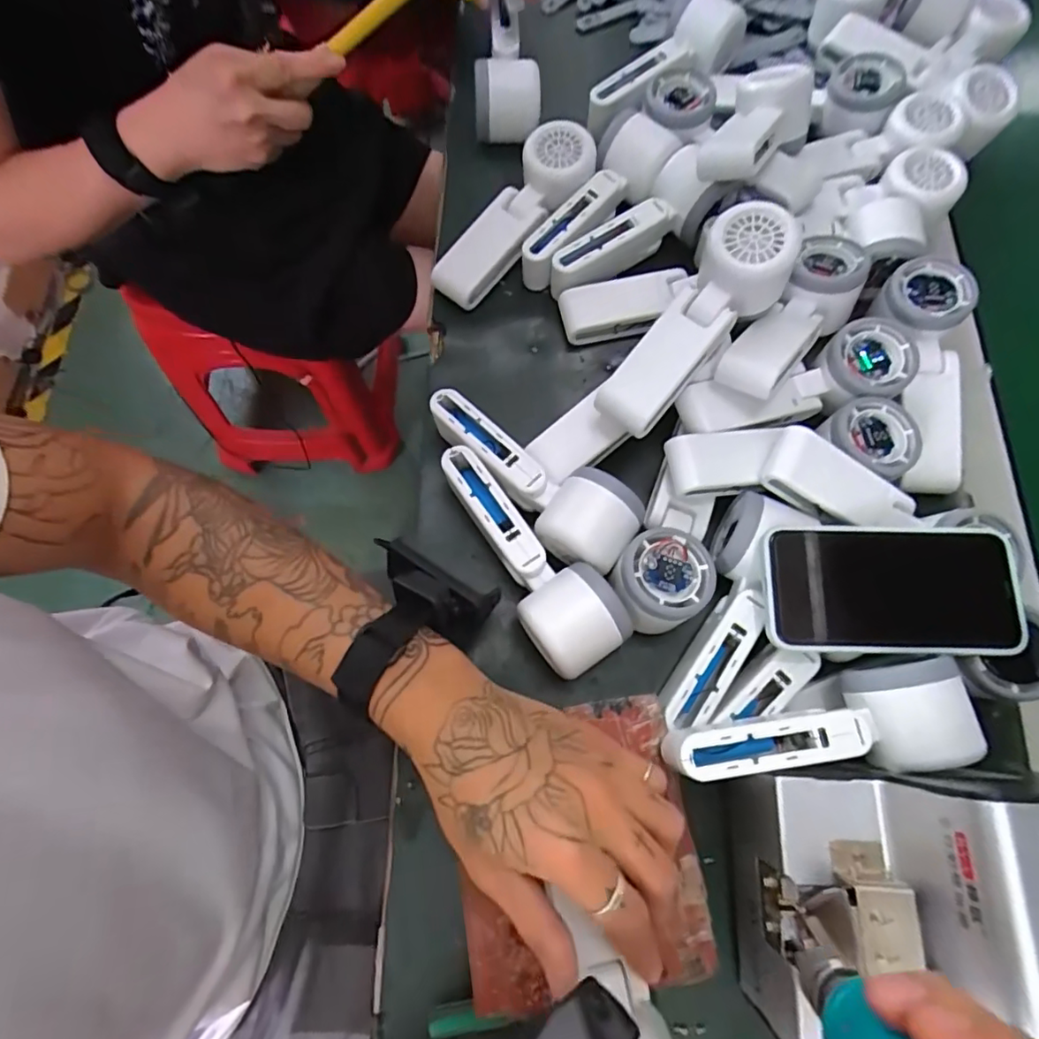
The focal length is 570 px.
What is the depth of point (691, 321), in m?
0.363
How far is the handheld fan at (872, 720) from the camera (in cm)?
31.6
